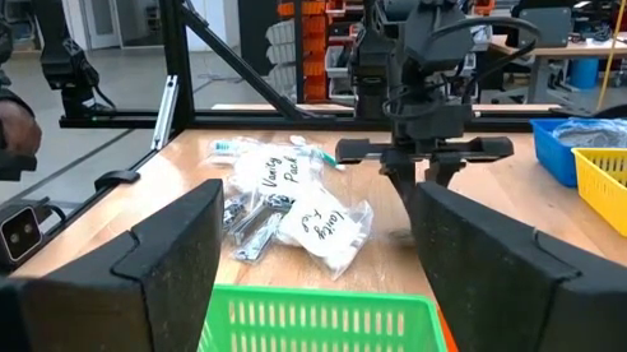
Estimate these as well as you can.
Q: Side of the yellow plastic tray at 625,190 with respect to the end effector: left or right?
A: Right
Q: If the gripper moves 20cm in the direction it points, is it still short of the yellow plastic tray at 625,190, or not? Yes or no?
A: Yes
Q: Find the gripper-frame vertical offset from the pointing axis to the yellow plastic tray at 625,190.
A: Down 13.5cm
